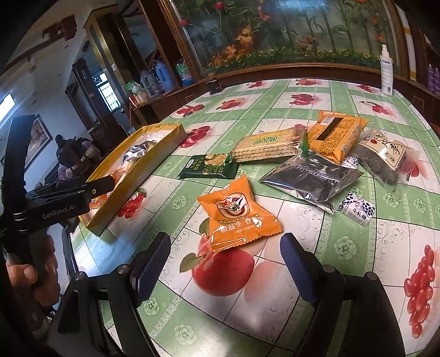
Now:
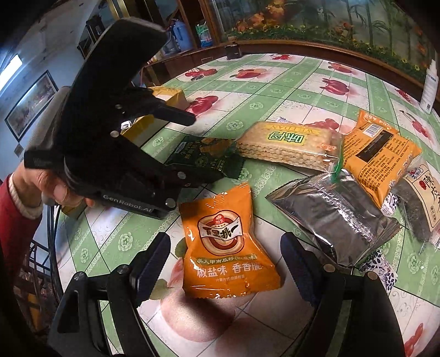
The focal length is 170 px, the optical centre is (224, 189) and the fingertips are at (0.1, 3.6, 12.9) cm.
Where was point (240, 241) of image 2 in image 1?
[246, 207]
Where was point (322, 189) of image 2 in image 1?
[295, 164]
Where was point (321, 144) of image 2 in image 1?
[289, 137]
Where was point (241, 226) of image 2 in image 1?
[245, 198]
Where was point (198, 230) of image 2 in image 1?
[216, 205]
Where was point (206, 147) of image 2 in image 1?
[209, 161]
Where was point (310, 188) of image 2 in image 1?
[287, 166]
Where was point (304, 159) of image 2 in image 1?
[280, 150]
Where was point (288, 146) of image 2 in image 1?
[267, 144]
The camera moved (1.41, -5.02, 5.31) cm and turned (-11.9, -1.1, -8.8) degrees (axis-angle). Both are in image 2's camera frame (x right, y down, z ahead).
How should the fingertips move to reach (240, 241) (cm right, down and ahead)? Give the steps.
Match in image 1: (246, 207)
Lens distortion: small
Corrected for the turn = (246, 207) rotated by (11.9, 1.1, 8.8) degrees = (249, 175)
Disparity in y = 175 - 241 = -66 px
Pixels from centre = 175 - 189 = -14 px
Depth = (focal length · move down - pixels from centre · move ahead) / disparity = (170 · (-5.02) - (-14) · 5.31) / (-66) = (-853.4 - (-74.34)) / (-66) = -779.06 / (-66) = 11.8 cm
Right of the camera = (x - centre x) · depth / focal length = (240 - 224) · 11.8 / 170 = 1.1 cm
Down from the camera = (y - centre y) · depth / focal length = (241 - 189) · 11.8 / 170 = 3.6 cm
From the fingertips = (right, down, depth) - fingertips = (1.1, 3.6, 11.8) - (0.1, 3.6, 12.9) = (1.0, 0.0, -1.1) cm
Between the fingers? yes
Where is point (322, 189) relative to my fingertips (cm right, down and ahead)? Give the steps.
Match in image 1: (295, 164)
Lens distortion: large, but it mostly cancels out here
Corrected for the turn = (295, 164) rotated by (11.9, 1.1, 8.8) degrees = (308, 138)
Disparity in y = 138 - 189 = -51 px
Pixels from centre = 138 - 189 = -51 px
Depth = (focal length · move down - pixels from centre · move ahead) / disparity = (170 · (-5.02) - (-51) · 5.31) / (-51) = (-853.4 - (-270.81)) / (-51) = -582.59 / (-51) = 11.4 cm
Right of the camera ≈ 7.5 cm
Down from the camera ≈ 0.0 cm
From the fingertips = (right, down, depth) - fingertips = (7.5, 0.0, 11.4) - (0.1, 3.6, 12.9) = (7.4, -3.6, -1.5) cm
Between the fingers? no
